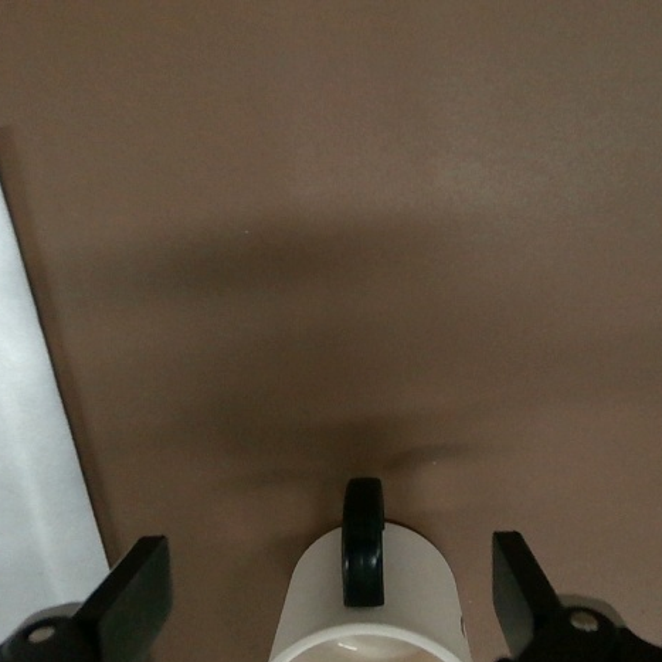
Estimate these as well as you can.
In the wrist camera image, what side-to-side and up-down translation aligns the tool tip with the mug at (x=370, y=610)?
[A] right 0 inches, down 2 inches [B] right 0 inches, up 2 inches
[A]

In the direction the gripper is pointing, how far off is the mug at (x=370, y=610)?
[A] 2 inches [B] 1 inch
[A]

